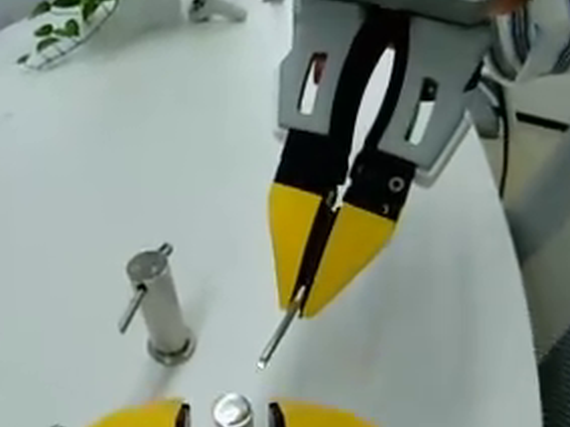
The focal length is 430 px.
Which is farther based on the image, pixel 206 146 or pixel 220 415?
pixel 206 146

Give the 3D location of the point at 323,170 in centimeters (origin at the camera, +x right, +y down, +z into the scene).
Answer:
(1.5, -1.6, 15.9)

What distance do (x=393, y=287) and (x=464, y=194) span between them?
0.129m

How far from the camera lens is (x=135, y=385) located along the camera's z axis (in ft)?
0.647

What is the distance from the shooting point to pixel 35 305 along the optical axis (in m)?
0.232

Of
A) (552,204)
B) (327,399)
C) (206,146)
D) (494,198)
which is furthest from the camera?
(206,146)

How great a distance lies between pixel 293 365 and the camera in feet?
0.700

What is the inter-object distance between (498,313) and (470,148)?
0.685 ft

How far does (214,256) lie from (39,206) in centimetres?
16.6

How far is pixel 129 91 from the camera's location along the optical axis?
50.1cm

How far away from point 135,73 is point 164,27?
0.893 feet

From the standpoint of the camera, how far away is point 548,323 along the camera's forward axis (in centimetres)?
29.5

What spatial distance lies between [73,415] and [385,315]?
0.594 feet

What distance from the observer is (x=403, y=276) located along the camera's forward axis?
0.869ft

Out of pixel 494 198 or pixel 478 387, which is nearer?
pixel 478 387

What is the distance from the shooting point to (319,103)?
161 millimetres

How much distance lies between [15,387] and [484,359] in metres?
0.264

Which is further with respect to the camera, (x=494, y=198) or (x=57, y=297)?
(x=494, y=198)

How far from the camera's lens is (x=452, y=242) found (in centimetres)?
29.1

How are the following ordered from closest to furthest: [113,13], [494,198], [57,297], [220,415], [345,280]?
[220,415] → [345,280] → [57,297] → [494,198] → [113,13]

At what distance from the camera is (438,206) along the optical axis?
323 mm

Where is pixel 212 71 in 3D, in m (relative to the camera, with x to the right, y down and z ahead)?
(-0.094, -0.193, 0.549)

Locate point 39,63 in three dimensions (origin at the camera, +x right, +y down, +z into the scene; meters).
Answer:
(-0.429, -0.273, 0.634)
